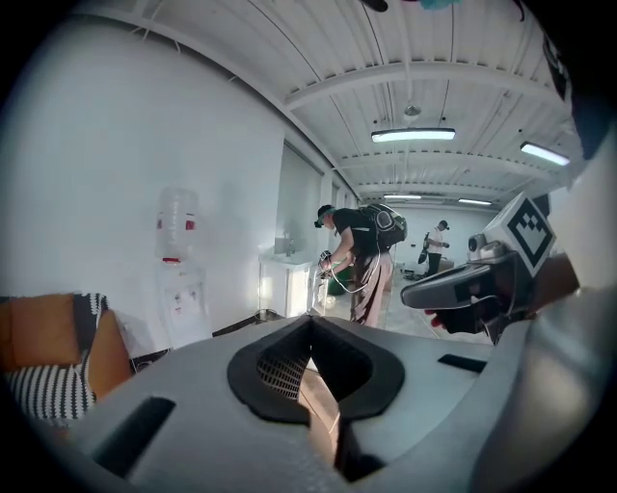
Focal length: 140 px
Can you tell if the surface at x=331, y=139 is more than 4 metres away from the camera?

no

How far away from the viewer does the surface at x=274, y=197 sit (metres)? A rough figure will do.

1.6

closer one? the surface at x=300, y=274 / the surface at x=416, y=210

surface at x=300, y=274

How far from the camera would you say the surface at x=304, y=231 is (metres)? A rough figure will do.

2.4

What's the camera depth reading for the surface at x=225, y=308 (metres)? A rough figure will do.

1.1

